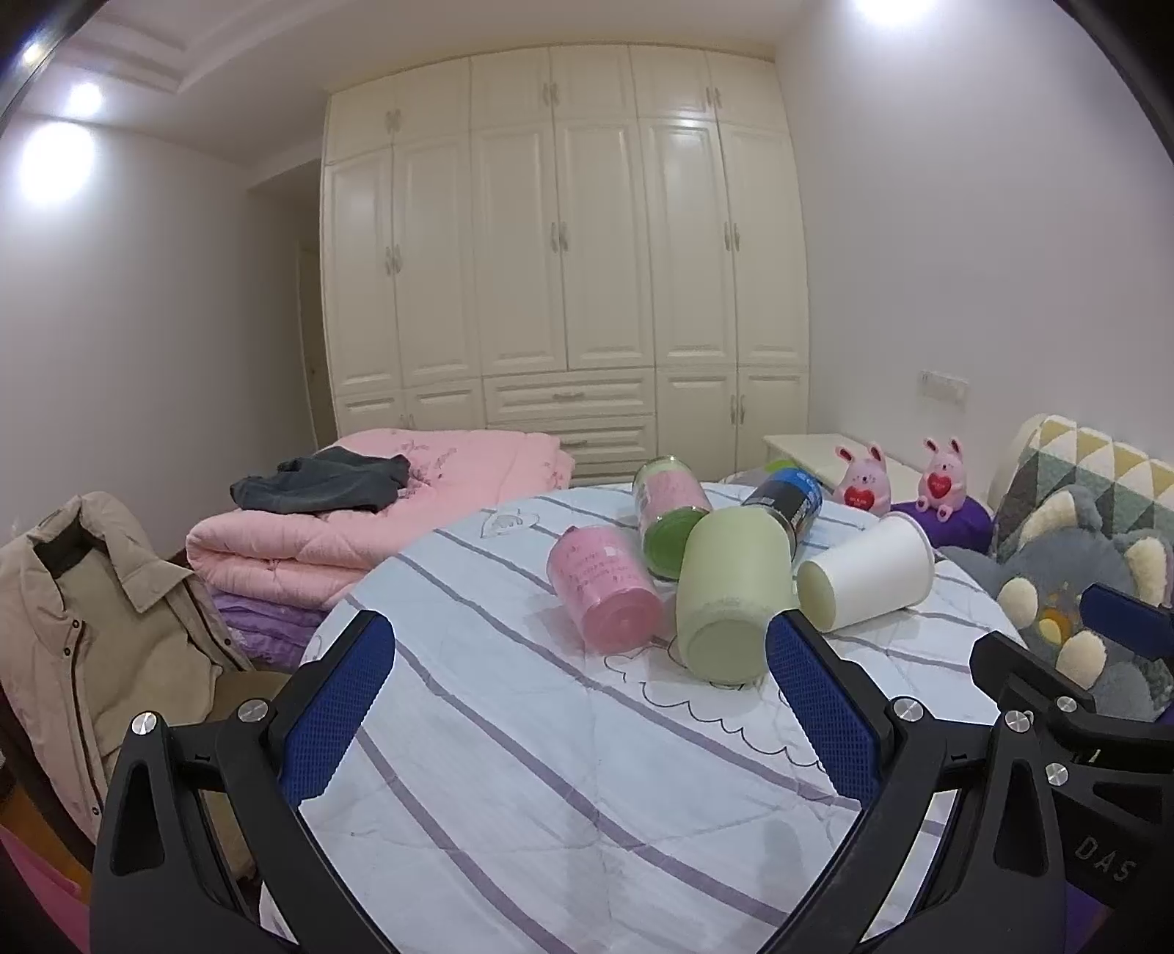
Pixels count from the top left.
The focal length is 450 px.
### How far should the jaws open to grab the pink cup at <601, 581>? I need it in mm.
55

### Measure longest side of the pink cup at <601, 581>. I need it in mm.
91

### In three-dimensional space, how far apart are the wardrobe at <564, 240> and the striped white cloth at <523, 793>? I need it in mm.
2035

